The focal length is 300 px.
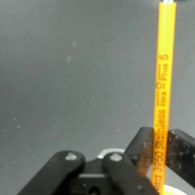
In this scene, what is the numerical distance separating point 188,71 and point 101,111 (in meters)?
0.121

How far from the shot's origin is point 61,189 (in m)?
0.103

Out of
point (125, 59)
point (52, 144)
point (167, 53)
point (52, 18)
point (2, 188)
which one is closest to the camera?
point (167, 53)

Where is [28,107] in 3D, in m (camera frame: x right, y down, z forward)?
(-0.082, 0.012, 0.353)

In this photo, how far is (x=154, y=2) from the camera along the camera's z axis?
443mm

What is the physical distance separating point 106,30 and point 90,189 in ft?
1.097

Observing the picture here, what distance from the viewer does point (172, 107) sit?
0.338 m

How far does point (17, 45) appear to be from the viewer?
1.354 ft

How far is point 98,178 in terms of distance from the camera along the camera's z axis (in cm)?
11.0

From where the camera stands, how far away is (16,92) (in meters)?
0.367

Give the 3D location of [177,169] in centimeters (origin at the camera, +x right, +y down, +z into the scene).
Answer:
(4.0, 3.6, 14.5)

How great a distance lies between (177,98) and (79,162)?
0.249m

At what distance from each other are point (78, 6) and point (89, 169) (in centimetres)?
37.3

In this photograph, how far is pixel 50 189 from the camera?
0.102 metres

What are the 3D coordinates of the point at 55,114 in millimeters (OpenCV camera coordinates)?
(-48, 20, 345)

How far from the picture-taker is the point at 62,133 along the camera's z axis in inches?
12.99

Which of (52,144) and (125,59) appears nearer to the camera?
(52,144)

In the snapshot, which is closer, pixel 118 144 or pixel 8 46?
pixel 118 144

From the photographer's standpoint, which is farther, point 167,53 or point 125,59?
point 125,59

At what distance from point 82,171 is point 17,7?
1.308ft

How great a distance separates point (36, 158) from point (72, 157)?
20.5 centimetres

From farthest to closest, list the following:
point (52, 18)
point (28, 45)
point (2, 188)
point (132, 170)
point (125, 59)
point (52, 18), point (28, 45), point (125, 59), point (2, 188), point (132, 170)

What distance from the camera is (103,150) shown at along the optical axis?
314 millimetres
